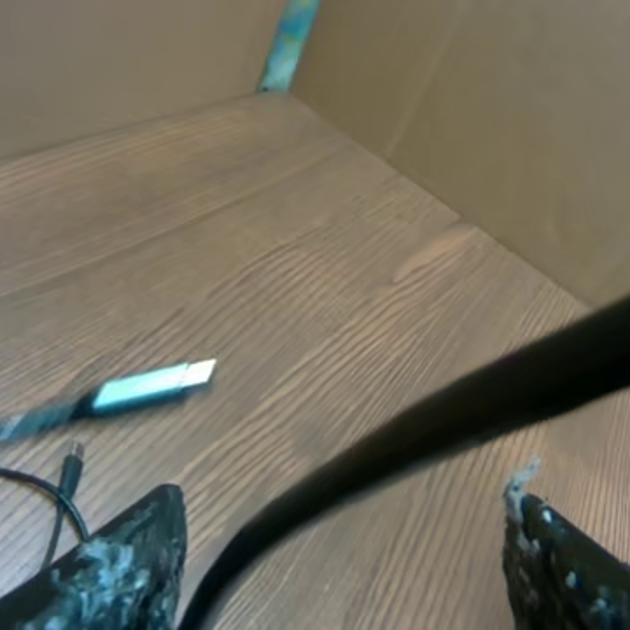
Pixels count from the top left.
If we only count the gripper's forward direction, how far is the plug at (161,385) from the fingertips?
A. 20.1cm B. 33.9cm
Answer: B
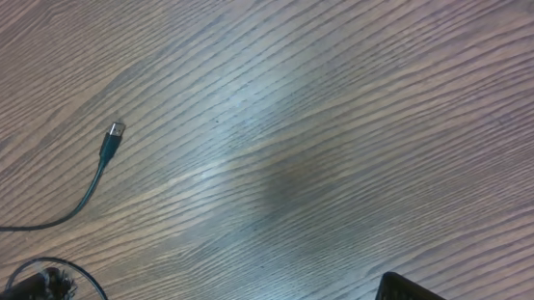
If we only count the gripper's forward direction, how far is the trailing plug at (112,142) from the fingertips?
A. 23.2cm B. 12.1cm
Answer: A
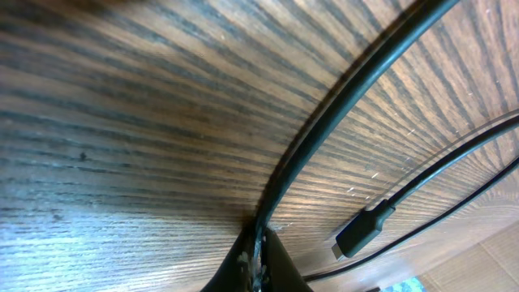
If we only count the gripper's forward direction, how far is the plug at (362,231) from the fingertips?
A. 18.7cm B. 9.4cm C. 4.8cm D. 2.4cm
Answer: D
